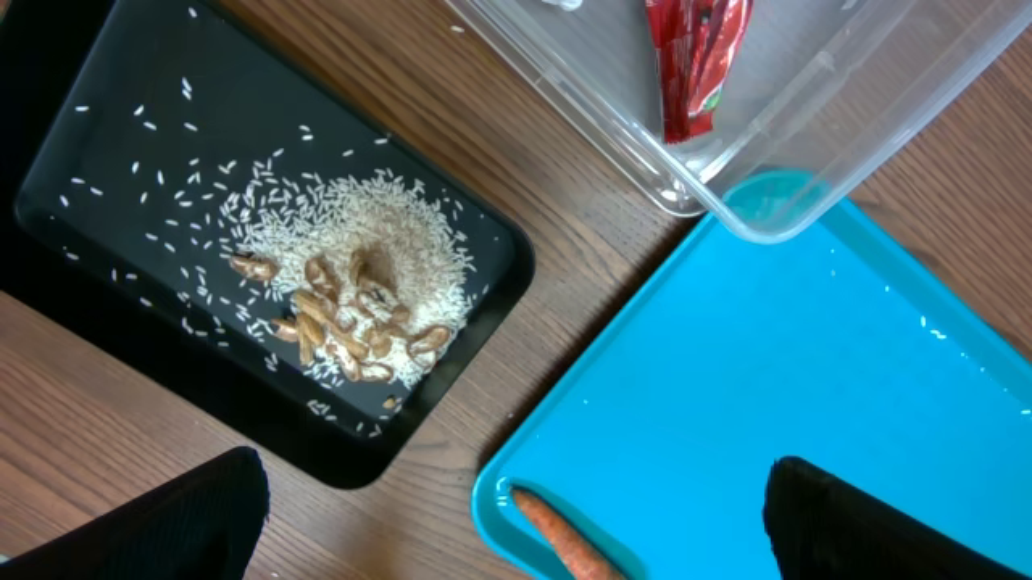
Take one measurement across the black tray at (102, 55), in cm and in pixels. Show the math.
Physical size: about 19.0 cm
Opposite edges: (116, 355), (316, 82)
Size in pixels = sqrt((316 - 116)^2 + (355 - 82)^2) = 338 px
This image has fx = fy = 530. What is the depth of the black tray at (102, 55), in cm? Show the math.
Depth = focal length * physical size / size in pixels = 530 * 19.0 / 338 = 29.8 cm
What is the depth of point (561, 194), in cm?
30.1
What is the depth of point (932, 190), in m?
0.304
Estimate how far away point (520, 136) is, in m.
0.293
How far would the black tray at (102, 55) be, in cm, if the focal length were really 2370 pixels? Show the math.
Depth = focal length * physical size / size in pixels = 2370 * 19.0 / 338 = 133.2 cm
